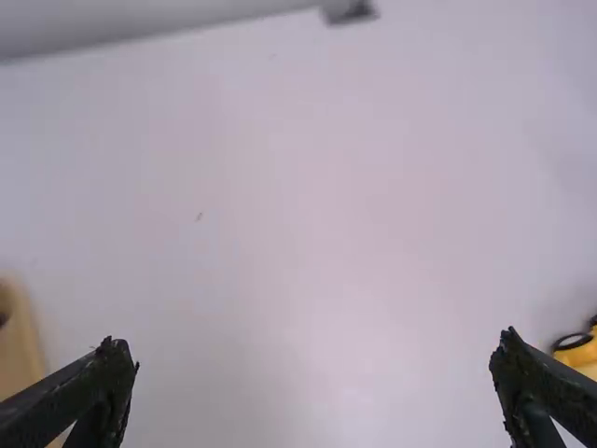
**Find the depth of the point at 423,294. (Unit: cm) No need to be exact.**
~29 cm.

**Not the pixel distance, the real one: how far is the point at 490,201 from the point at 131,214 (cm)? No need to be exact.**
~31 cm.

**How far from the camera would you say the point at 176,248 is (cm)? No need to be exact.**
~27 cm.

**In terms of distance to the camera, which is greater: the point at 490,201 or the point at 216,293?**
The point at 490,201.

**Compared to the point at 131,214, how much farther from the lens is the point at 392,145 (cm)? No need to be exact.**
~7 cm.

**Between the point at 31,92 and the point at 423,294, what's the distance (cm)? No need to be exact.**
~35 cm.

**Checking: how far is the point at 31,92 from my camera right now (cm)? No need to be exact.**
~29 cm.

